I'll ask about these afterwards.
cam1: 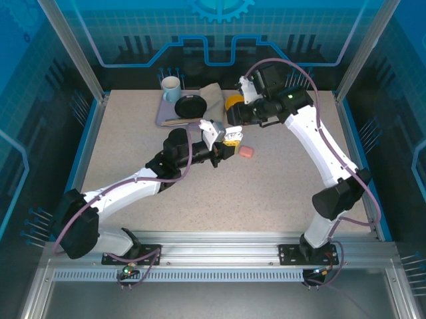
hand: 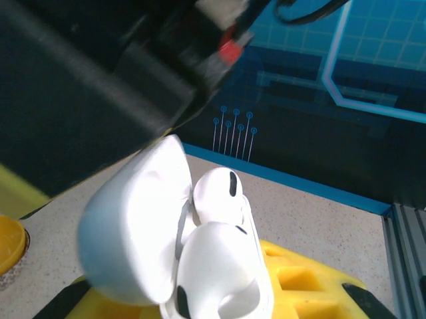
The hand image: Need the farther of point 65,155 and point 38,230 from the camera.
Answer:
point 38,230
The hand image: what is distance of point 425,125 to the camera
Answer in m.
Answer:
0.518
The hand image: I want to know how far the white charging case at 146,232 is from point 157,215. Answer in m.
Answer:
0.007
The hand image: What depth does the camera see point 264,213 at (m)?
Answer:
0.544
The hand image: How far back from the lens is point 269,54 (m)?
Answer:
0.588
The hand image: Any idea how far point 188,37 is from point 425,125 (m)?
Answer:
0.630
